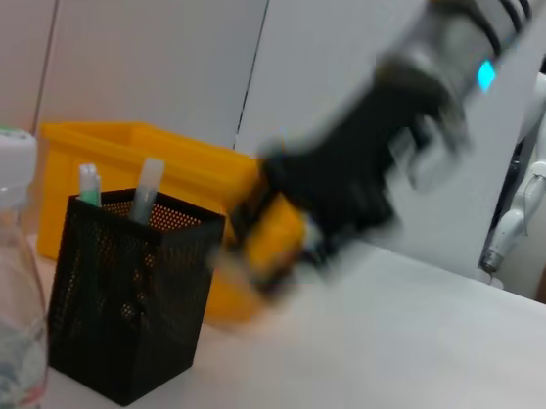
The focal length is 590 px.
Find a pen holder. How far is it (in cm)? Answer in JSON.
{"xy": [131, 287], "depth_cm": 34.7}
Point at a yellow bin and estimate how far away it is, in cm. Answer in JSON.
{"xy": [207, 176], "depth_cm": 46.9}
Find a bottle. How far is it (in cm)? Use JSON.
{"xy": [22, 308], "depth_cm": 17.6}
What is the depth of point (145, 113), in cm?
72.6
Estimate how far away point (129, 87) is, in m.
0.684
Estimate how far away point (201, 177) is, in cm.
47.1
